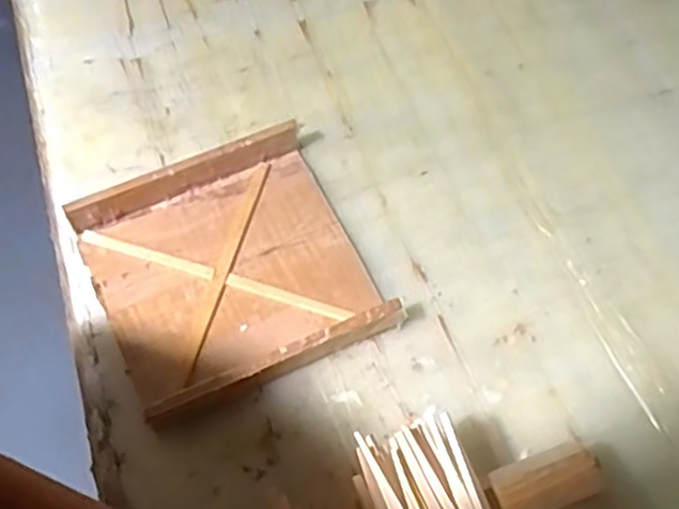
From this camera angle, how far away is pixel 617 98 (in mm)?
695

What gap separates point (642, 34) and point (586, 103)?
0.411 ft

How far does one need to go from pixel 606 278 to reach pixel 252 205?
0.999 feet

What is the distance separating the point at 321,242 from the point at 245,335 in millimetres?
103

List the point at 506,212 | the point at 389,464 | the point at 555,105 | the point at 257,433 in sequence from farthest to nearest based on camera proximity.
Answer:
the point at 555,105 > the point at 506,212 > the point at 257,433 > the point at 389,464

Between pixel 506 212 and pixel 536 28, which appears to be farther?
pixel 536 28

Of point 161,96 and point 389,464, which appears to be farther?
point 161,96

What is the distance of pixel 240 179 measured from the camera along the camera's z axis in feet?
2.046

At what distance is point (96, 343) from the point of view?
0.546m

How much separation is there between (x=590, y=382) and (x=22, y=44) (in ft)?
2.025

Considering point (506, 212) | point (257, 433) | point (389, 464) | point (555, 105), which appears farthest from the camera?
point (555, 105)

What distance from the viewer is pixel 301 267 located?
0.582 metres

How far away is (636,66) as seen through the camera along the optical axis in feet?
2.373

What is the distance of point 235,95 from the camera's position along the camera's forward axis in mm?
674

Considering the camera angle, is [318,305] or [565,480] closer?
[565,480]

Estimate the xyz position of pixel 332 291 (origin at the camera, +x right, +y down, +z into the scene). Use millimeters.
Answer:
(-6, 30, 570)

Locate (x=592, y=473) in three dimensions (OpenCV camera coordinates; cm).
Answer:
(16.4, 14.1, 45.6)

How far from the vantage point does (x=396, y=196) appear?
2.052 feet

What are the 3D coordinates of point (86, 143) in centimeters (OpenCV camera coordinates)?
(-23.0, -10.0, 64.8)

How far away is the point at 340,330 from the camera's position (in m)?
0.527

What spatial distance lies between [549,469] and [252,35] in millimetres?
488

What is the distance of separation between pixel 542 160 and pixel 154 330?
37.1 centimetres

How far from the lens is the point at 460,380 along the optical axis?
54.5 centimetres
